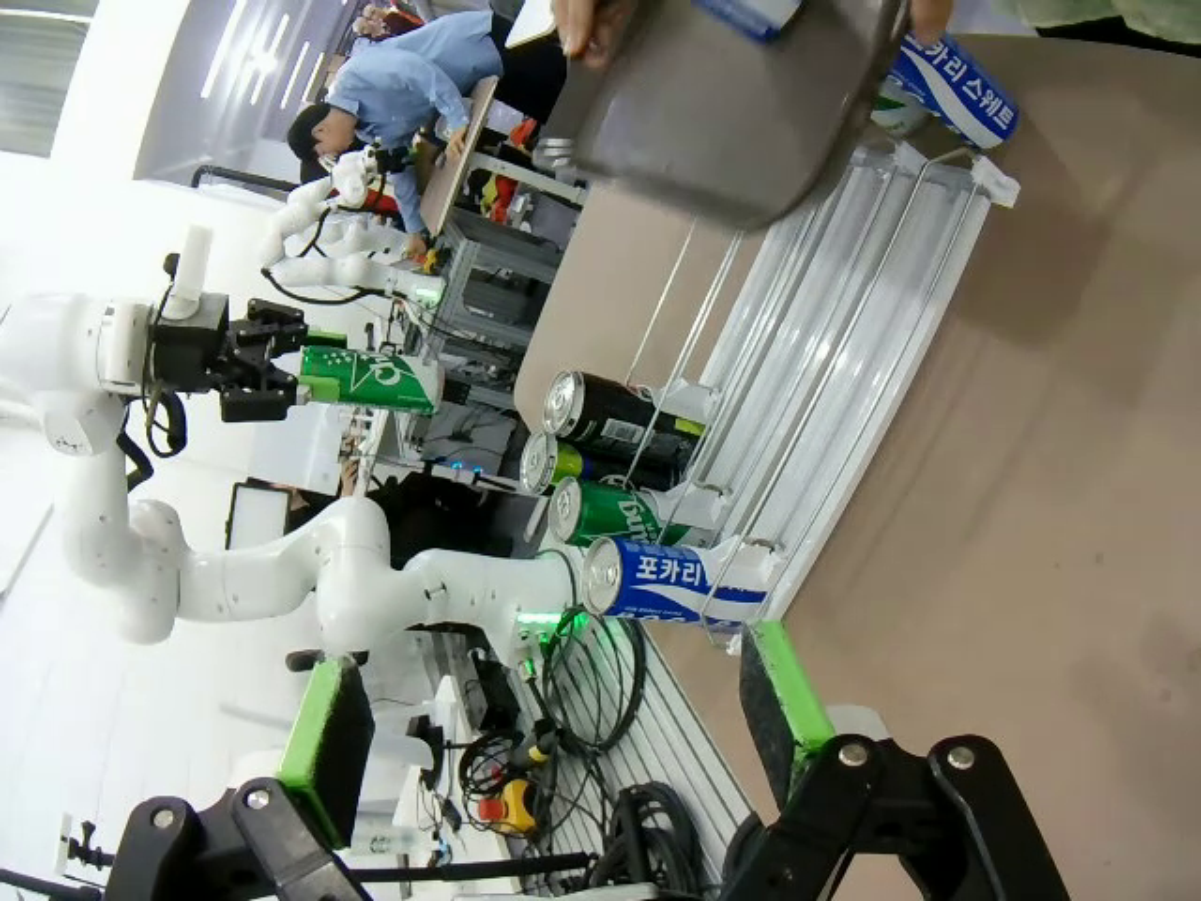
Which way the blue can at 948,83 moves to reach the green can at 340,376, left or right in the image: left.
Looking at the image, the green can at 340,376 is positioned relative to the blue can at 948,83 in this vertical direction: down.
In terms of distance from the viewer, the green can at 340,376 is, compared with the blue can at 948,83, farther.
